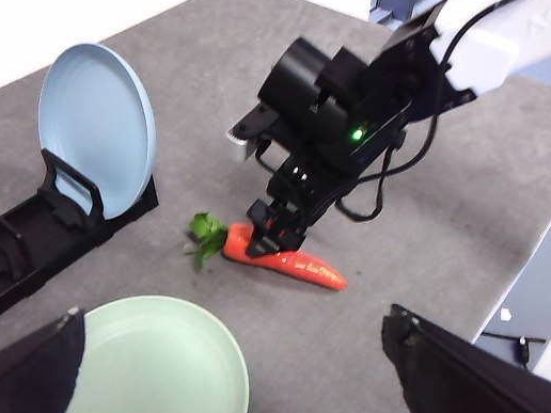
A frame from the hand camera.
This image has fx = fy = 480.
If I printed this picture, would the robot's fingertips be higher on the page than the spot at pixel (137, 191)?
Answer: No
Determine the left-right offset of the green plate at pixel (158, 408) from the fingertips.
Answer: Left by 7.0 centimetres
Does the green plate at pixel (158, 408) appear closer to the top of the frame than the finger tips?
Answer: No
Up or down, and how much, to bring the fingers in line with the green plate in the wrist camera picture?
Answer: Down by 23.7 centimetres
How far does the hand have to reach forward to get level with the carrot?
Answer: 35.8 centimetres
